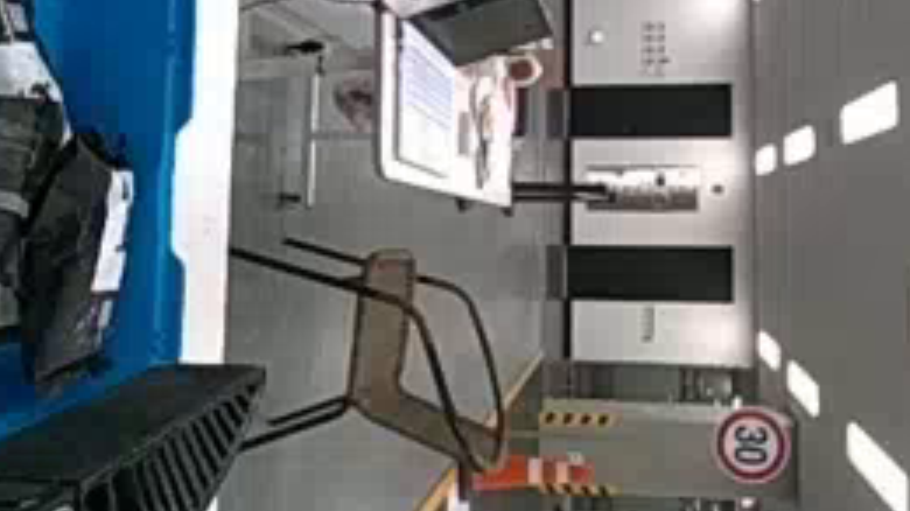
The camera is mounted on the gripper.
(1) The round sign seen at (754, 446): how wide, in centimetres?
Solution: Just about 44.7 centimetres.
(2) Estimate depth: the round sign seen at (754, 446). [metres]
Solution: It's 4.650 metres away.
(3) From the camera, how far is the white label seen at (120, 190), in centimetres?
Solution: Approximately 39.8 centimetres.
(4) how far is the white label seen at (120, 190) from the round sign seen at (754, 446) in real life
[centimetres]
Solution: That's roughly 485.7 centimetres.
